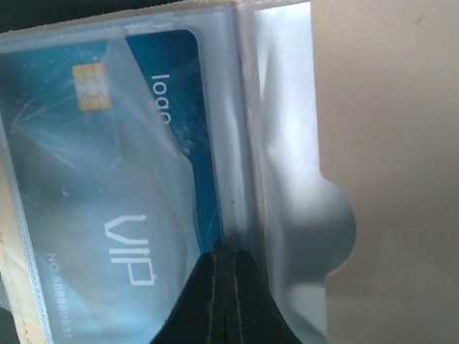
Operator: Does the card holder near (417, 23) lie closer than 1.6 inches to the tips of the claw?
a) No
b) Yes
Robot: a
